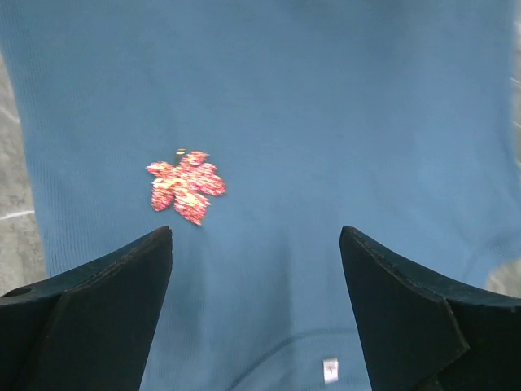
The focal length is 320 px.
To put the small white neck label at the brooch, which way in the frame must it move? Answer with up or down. Up
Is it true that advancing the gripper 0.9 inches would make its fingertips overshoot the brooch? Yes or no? No
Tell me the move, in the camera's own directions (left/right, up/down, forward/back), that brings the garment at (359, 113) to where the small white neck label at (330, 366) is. Left by 0.7 inches / down by 7.2 inches / forward by 0.6 inches
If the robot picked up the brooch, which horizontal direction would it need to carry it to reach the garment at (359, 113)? Right
